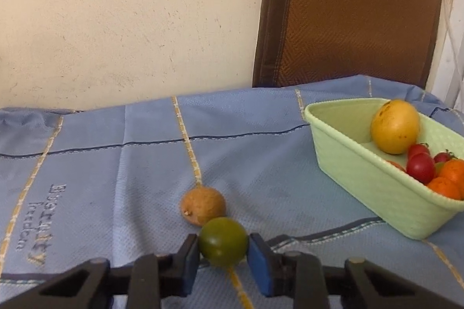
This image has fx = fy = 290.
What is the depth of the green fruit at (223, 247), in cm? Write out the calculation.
Physical size ≈ 2.7 cm
Opposite edges: (223, 217), (223, 268)
Size in the image = 268 − 217 = 51 px
Depth = focal length × physical size / size in the image = 290 × 2.7 / 51 = 15.4 cm
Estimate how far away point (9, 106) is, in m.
0.30
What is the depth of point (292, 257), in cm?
10.6
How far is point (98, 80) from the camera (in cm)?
33.3
